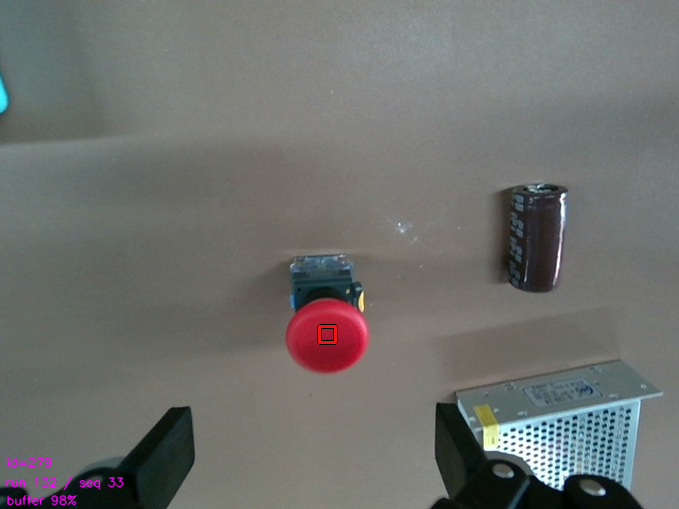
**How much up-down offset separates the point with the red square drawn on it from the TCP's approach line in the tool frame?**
up: 0.025 m

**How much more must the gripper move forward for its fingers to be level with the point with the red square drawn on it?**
0.027 m

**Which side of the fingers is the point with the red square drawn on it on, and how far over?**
right: 0.003 m

